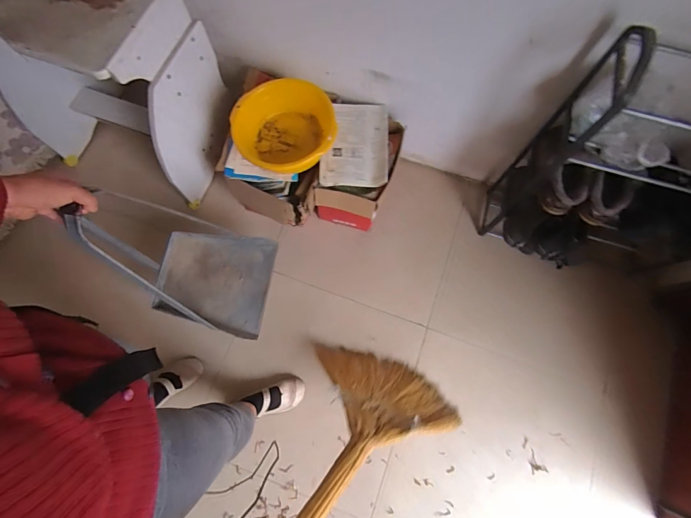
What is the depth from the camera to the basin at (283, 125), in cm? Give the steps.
Edge pixels: (229, 127), (337, 127)
Real size parallel to the image plane: about 33.1 cm
Apparent size = 337 - 229 = 108 px
Focal length: about 350 px
Distance from the camera = focal length * real size / apparent size = 350 * 33.1 / 108 = 107.3 cm
